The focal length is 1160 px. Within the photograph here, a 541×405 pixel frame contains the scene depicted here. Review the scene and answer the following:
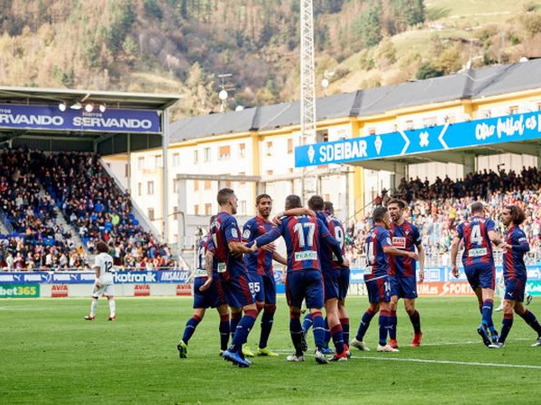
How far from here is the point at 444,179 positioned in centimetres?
6715

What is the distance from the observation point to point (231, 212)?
1675 cm

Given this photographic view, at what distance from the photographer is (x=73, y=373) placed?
16080 mm

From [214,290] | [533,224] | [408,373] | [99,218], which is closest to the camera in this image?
[408,373]

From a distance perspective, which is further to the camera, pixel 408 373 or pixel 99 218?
pixel 99 218

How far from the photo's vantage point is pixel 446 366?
15.5 m

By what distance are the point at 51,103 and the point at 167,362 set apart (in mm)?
51437

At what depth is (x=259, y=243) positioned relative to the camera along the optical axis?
1614 cm

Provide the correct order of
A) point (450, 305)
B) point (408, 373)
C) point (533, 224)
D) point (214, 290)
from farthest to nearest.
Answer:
1. point (533, 224)
2. point (450, 305)
3. point (214, 290)
4. point (408, 373)

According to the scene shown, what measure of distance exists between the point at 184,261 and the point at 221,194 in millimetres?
52902

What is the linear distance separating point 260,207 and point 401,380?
4.10 metres

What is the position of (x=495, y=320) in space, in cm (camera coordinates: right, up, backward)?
(531, -280, -2713)

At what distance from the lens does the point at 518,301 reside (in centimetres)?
1852

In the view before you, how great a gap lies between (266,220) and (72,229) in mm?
52383

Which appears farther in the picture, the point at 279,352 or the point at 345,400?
the point at 279,352

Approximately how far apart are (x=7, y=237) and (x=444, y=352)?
4999 cm

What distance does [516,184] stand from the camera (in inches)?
2388

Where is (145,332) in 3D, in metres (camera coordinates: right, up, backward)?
(-2.75, -2.87, -25.57)

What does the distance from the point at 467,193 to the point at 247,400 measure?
52693mm

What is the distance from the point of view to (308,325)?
60.7ft

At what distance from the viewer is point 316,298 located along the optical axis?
16.3 meters

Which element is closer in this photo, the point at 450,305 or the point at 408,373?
the point at 408,373

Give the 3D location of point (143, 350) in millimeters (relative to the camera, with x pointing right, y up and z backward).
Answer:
(-2183, -2558, -20018)
